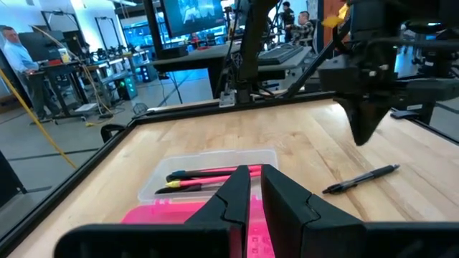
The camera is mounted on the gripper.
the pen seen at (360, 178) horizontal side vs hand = right
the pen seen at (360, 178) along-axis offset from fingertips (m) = 0.216
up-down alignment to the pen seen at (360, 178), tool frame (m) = 0.134 down
